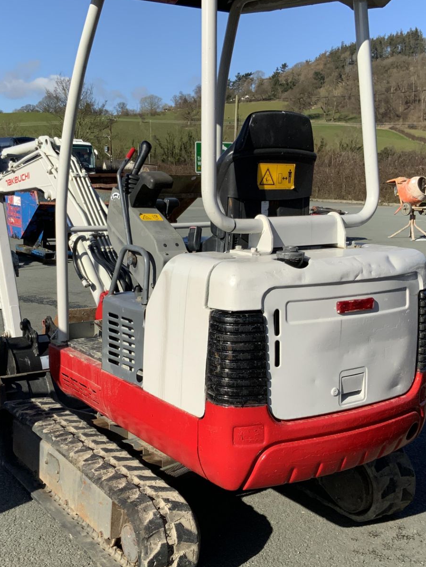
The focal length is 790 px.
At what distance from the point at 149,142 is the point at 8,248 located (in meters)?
2.10

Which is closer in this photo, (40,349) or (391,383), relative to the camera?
(391,383)

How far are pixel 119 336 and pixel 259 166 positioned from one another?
1.09 m

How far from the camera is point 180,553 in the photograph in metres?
3.33

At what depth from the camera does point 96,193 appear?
583cm

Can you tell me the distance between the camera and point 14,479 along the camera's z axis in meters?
4.66

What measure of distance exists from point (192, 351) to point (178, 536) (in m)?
0.81

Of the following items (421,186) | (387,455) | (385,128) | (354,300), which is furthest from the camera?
(385,128)

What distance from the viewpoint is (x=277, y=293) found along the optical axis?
3193 millimetres

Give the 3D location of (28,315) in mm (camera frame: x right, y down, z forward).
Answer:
(-2300, 395, 9789)

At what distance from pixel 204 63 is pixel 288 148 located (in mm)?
662

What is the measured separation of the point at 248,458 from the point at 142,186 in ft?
5.31

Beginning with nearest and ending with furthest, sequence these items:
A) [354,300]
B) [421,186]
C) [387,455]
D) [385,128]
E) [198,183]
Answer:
[354,300] < [387,455] < [198,183] < [421,186] < [385,128]

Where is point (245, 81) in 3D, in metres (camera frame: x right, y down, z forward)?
(0.20, -1.23, 4.89)

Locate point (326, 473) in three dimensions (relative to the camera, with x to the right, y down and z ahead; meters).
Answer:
(0.51, 0.85, 3.49)

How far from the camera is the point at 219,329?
124 inches

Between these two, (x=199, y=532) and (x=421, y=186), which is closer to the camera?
(x=199, y=532)

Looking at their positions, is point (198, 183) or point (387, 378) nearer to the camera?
point (387, 378)

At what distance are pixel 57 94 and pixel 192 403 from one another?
37.1 m

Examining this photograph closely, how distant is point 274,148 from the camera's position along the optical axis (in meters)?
3.77

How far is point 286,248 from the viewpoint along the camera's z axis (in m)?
3.43

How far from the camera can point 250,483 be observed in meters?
3.29

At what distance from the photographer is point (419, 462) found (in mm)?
5126
